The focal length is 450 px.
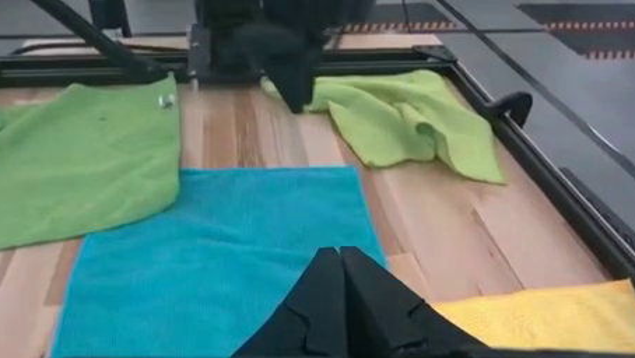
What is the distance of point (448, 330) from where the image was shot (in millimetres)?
67

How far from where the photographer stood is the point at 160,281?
1.335 ft

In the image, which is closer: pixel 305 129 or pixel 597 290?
pixel 597 290

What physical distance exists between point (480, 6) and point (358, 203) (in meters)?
3.927

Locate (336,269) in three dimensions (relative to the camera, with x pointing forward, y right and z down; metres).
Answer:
(0.091, 0.004, 0.018)

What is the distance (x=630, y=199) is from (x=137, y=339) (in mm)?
2269

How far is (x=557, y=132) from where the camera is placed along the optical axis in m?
2.450

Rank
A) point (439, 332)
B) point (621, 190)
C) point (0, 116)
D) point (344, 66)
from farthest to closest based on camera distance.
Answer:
point (621, 190) → point (344, 66) → point (0, 116) → point (439, 332)

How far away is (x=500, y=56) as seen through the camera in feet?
10.259

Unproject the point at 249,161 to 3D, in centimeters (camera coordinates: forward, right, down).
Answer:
(56.2, -8.5, -2.2)

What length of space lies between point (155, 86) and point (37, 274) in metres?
0.356

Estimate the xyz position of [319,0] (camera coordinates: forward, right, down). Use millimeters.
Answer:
(427, 1, -167)

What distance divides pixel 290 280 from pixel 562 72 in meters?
3.157

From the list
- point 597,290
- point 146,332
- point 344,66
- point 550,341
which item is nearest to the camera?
point 146,332

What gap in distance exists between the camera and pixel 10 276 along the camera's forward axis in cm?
39.7

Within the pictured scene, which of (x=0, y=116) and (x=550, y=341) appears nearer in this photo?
(x=550, y=341)

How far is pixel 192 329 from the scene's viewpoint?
0.373 metres

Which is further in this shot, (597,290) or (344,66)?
(344,66)

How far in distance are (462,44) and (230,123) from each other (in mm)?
3020

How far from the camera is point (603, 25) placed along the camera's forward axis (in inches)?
146.17

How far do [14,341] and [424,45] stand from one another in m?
0.747

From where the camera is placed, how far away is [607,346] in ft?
1.305

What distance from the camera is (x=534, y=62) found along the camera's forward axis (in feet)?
10.216
